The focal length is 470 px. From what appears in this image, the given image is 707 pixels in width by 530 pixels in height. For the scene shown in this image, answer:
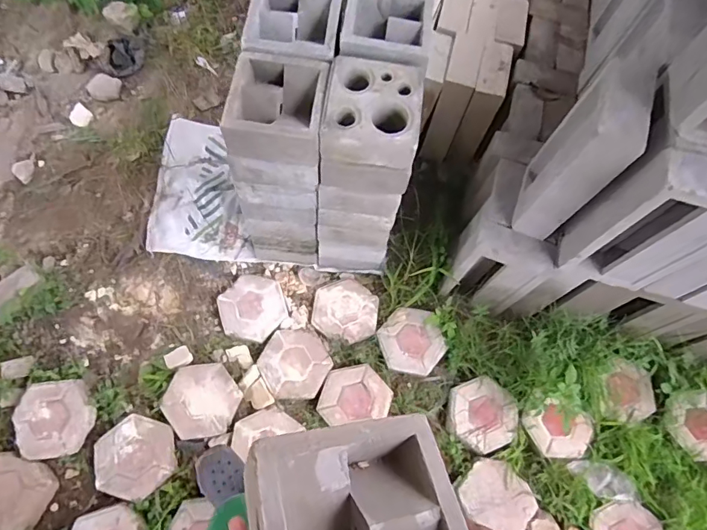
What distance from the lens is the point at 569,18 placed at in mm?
1436

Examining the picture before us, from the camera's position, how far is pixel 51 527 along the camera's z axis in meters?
1.200

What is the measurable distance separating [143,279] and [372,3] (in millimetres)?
1041

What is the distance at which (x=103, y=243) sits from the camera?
1503 millimetres

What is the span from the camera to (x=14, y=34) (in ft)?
5.984

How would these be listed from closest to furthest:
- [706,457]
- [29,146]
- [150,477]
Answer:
[150,477], [706,457], [29,146]

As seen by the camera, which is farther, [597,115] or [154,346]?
[154,346]

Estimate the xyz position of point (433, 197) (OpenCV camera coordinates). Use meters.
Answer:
(0.246, -0.207, 1.447)

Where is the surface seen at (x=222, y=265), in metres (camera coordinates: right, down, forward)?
(-0.423, 0.003, 1.520)

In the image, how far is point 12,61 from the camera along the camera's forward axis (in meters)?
1.783

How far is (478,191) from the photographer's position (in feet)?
4.745

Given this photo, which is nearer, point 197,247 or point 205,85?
point 197,247

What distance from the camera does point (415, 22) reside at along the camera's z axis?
1.024 metres

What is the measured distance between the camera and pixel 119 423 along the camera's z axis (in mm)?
1253

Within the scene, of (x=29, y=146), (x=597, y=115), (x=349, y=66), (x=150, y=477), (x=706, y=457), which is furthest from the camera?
(x=29, y=146)

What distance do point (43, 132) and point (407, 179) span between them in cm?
143.0

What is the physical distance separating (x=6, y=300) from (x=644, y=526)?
6.226 ft

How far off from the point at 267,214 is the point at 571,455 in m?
1.112

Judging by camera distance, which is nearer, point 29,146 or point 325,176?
point 325,176

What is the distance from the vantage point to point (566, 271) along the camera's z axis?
1.148 m

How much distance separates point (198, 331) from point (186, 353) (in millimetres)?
79

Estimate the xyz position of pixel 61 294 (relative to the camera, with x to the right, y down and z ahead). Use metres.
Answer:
(-0.878, 0.090, 1.411)

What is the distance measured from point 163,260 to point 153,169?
33.1 centimetres
